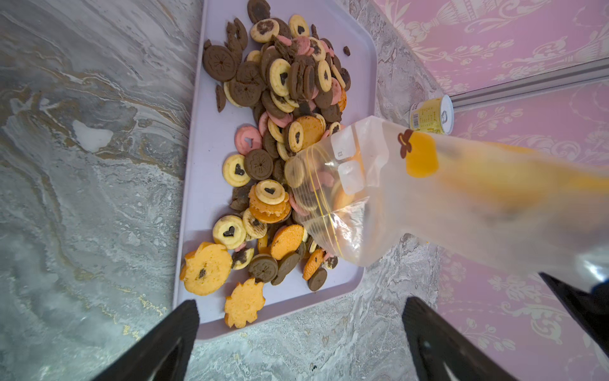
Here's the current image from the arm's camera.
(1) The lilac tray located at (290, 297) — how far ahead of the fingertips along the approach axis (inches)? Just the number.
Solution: 4.6
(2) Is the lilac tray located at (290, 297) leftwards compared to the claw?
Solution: yes
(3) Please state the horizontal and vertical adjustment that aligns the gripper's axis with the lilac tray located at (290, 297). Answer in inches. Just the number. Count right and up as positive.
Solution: (-0.5, -5.7)
